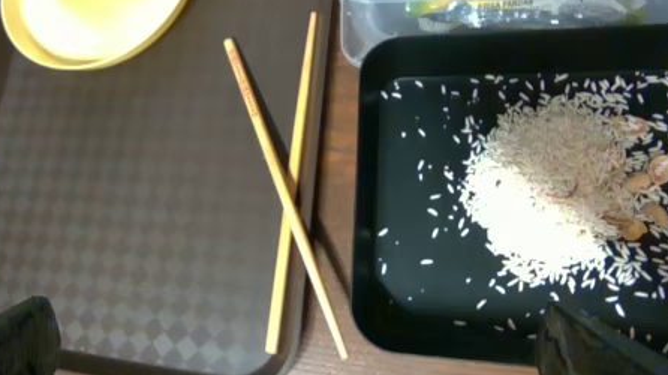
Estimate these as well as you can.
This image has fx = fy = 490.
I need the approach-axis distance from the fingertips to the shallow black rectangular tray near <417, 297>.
16.6 cm.
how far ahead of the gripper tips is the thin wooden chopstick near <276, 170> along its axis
22.9 cm.
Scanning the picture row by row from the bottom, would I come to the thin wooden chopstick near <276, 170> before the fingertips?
No.
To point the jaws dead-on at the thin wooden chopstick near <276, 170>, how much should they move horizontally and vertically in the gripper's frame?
1.1 cm to the left; 6.9 cm down.
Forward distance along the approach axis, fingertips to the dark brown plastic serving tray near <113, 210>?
24.4 cm.
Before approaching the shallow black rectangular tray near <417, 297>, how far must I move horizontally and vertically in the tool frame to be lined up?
7.6 cm to the right; 12.6 cm down.
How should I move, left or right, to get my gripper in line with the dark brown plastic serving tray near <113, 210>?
Left.
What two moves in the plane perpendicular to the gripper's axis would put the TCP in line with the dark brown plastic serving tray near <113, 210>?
13.5 cm to the left; 11.0 cm down.
